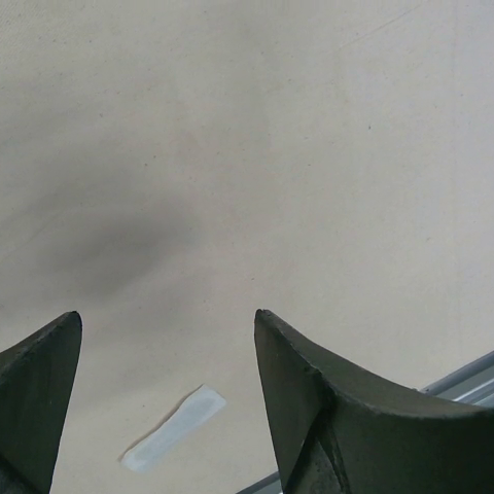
Does reaching the white strip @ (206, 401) mean moving the hand left or right?
right
Along the approach axis only, how far from the fingertips to the white strip, in cm? Number only.
0.9
